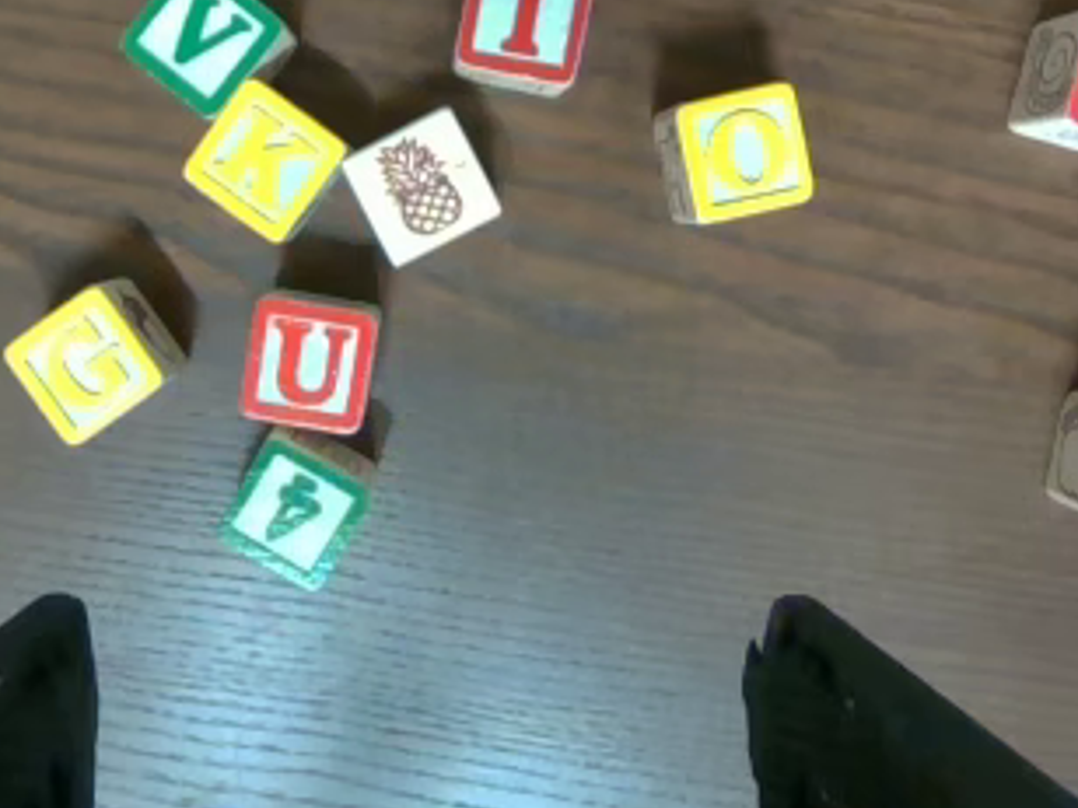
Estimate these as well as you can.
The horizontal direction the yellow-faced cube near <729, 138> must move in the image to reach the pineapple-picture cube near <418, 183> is left.
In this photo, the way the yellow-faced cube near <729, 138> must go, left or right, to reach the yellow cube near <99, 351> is left.
